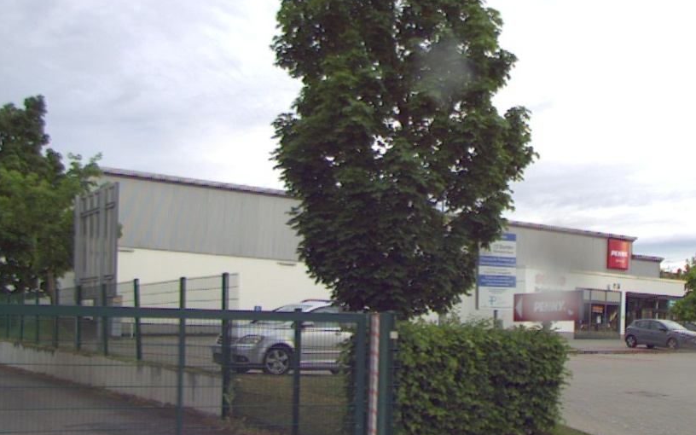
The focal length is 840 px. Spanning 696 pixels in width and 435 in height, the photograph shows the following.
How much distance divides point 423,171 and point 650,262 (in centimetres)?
5587

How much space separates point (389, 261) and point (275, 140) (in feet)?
8.76

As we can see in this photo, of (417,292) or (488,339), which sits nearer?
(488,339)

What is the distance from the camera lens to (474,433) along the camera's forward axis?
35.6ft

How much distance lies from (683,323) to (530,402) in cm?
3278

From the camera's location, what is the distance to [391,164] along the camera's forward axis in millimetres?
11782

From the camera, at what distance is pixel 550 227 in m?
58.6

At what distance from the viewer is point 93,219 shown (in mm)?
23061

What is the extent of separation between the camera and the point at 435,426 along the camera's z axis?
1063cm

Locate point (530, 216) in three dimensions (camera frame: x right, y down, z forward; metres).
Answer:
(12.42, -0.05, 57.37)

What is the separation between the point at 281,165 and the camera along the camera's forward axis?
13906 millimetres

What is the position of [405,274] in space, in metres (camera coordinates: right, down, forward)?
(0.91, 0.85, 13.04)

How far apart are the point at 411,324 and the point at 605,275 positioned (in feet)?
151

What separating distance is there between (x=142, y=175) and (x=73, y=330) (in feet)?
73.8

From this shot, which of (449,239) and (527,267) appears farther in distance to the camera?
(527,267)

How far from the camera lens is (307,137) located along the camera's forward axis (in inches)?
506

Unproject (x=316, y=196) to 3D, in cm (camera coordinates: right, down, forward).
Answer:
(-46, -30, 1299)

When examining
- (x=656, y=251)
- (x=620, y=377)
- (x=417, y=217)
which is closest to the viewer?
(x=417, y=217)

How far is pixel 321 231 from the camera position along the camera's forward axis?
12.6m

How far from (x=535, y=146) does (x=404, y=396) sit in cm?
530

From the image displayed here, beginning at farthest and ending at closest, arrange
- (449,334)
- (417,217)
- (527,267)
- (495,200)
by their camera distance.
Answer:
(527,267) → (495,200) → (417,217) → (449,334)

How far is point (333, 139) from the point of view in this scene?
41.7ft

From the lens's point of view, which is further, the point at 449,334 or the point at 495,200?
the point at 495,200
